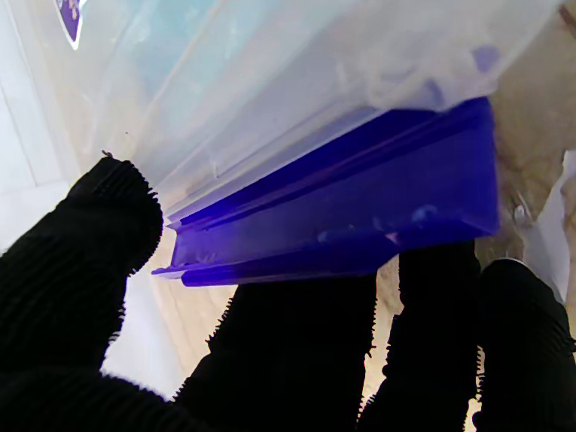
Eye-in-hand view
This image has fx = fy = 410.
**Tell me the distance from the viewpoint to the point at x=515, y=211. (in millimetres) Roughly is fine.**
around 107 mm

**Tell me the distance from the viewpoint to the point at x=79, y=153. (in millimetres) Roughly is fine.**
around 408 mm

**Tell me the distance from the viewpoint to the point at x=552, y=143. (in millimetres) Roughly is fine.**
around 96 mm

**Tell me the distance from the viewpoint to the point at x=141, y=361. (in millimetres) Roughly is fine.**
around 417 mm

